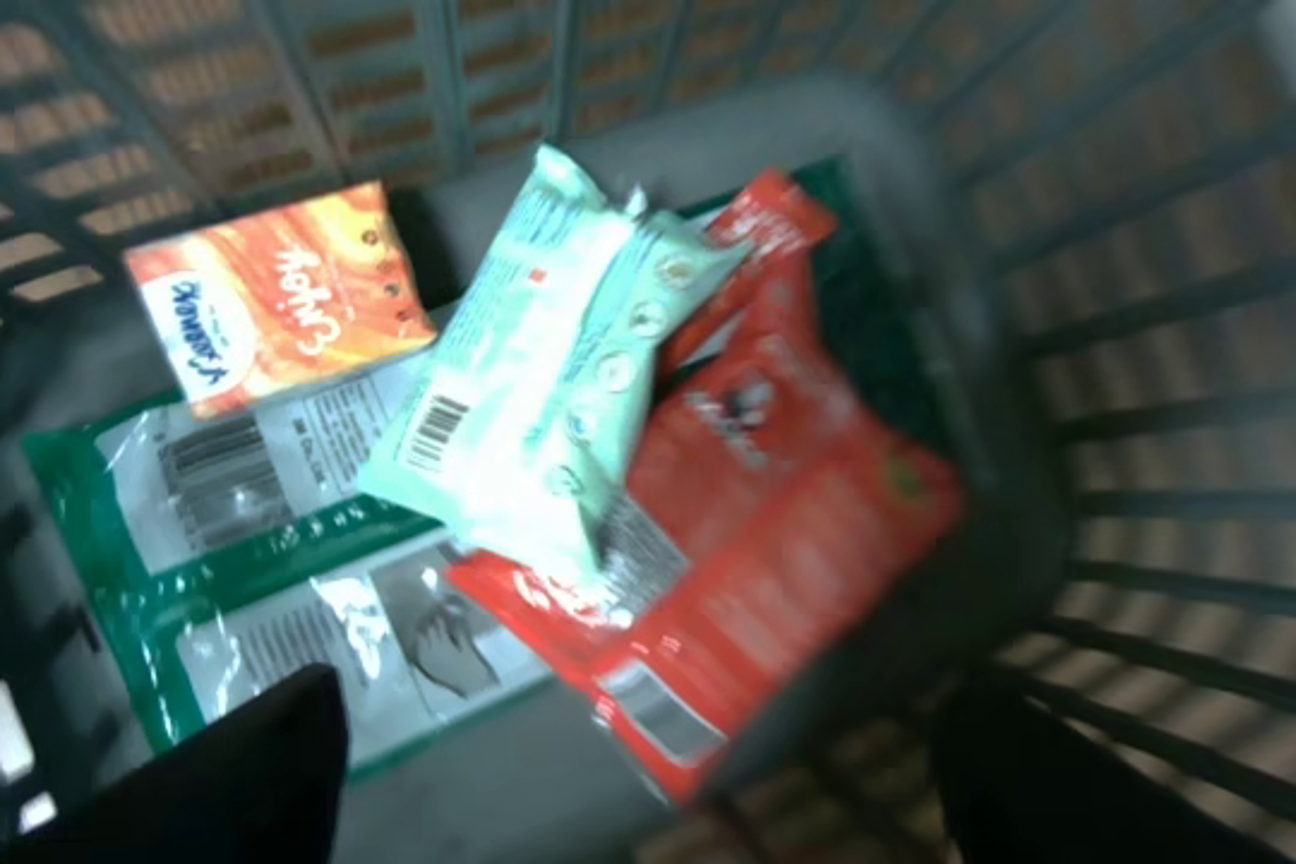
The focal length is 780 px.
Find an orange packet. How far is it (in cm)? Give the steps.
Location: (274, 289)
Edge pixels: (159, 338), (404, 255)
Apparent size = sqrt((404 - 159)^2 + (338 - 255)^2) = 259 px
True size ≈ 7.2 cm
Distance from the camera = focal length * true size / apparent size = 780 * 7.2 / 259 = 21.7 cm
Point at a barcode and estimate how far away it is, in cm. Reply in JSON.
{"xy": [668, 721], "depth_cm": 25.0}
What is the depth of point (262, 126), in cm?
19.9
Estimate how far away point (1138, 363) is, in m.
0.263
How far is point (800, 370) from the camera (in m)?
0.245
